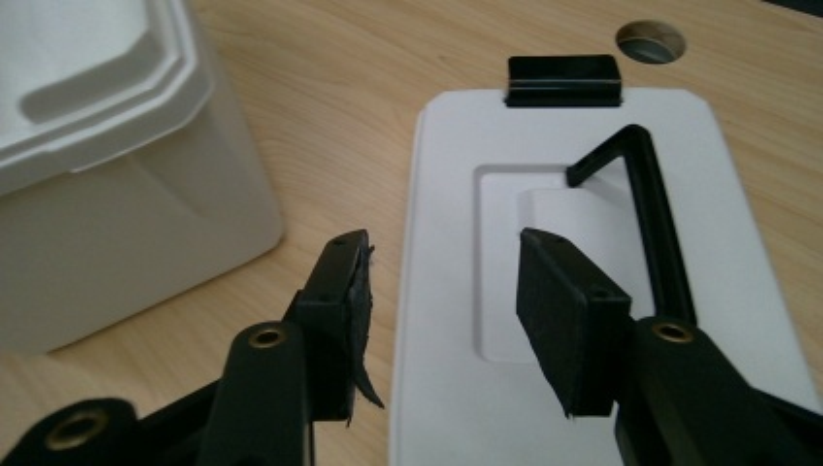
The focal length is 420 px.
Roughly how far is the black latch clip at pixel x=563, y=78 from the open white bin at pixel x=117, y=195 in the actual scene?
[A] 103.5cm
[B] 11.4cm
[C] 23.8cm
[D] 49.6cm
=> C
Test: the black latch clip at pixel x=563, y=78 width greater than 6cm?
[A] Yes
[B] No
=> B
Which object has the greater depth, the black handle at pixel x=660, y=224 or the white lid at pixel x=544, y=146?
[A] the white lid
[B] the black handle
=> A
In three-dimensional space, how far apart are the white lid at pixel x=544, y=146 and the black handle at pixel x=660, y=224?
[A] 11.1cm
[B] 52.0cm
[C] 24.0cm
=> A
